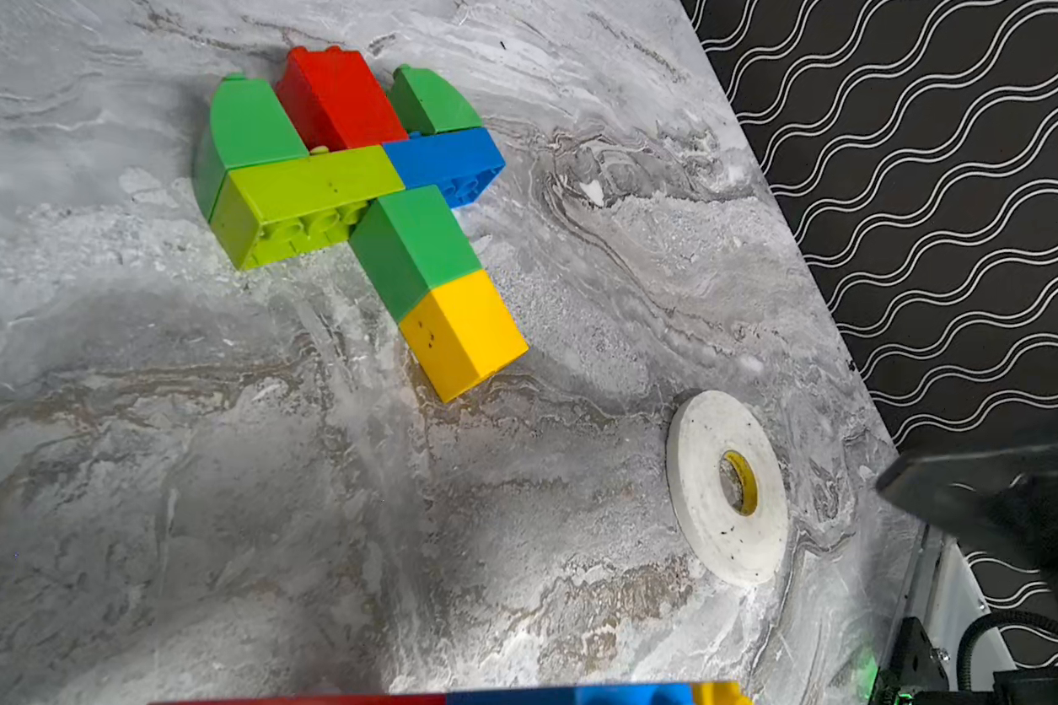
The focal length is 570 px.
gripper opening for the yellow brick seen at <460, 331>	0.04 m
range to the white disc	0.34 m
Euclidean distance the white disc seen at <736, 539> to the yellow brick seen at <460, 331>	0.21 m
